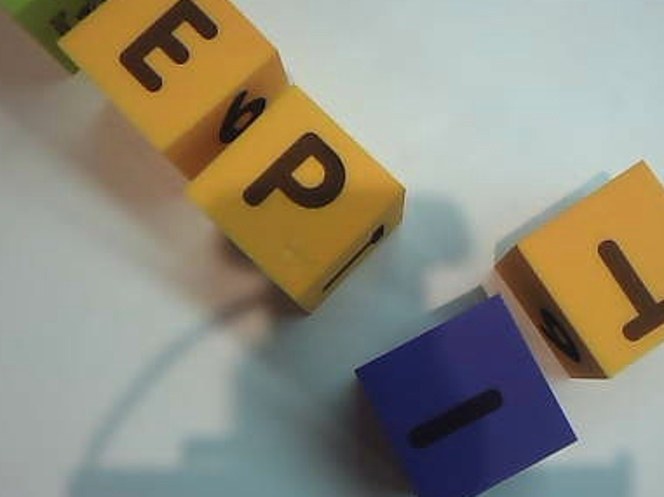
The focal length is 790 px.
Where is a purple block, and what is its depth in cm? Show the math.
Pixel: (466, 405)
Edges: (425, 331), (503, 478)
Apparent size = √((503 - 425)² + (478 - 331)²) = 166 px
True size ≈ 4.9 cm
Distance from the camera = focal length · true size / apparent size = 790 · 4.9 / 166 = 23.3 cm
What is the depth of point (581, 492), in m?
0.286
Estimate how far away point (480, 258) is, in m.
0.297
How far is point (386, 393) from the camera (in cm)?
24.0
